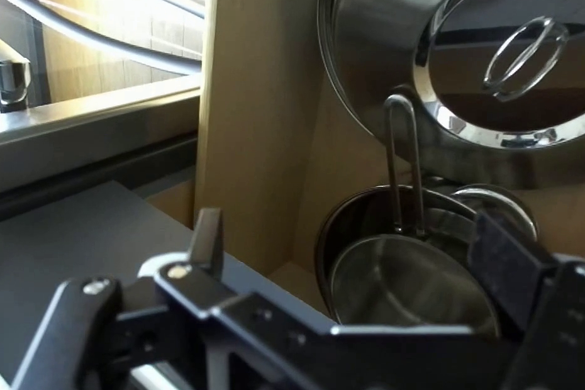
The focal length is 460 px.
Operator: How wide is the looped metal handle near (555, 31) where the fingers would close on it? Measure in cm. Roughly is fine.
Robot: 4
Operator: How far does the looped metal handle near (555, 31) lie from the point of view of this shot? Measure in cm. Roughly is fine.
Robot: 34
